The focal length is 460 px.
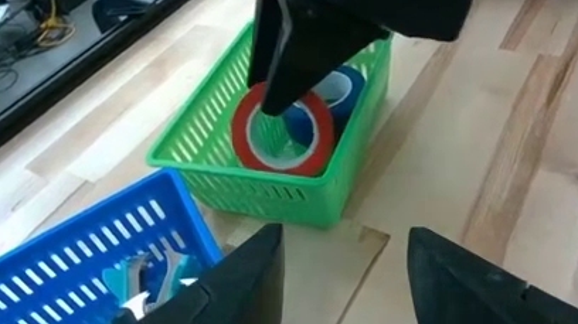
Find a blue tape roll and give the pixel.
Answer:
(335, 87)

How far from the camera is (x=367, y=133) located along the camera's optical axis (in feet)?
0.96

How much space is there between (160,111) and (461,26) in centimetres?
28.0

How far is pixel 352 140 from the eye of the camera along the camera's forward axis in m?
0.25

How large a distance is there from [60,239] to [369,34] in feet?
0.61

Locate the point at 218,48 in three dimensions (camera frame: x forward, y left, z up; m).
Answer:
(0.446, 0.067, 0.109)

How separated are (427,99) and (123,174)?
8.99 inches

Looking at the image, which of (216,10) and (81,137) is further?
(216,10)

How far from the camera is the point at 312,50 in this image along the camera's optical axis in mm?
232

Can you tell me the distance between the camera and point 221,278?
0.08m

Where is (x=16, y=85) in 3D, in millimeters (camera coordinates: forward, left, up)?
(2520, 1477, 415)

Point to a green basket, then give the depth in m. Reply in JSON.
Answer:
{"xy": [271, 176], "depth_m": 0.238}

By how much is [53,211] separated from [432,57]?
307 millimetres

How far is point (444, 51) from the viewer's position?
1.153 feet

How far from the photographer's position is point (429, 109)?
1.021 feet

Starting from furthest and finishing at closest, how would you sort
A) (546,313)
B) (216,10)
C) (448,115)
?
(216,10) → (448,115) → (546,313)

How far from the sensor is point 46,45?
110.15 inches

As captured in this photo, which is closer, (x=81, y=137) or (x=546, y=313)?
(x=546, y=313)

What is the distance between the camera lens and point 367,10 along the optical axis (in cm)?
16.6
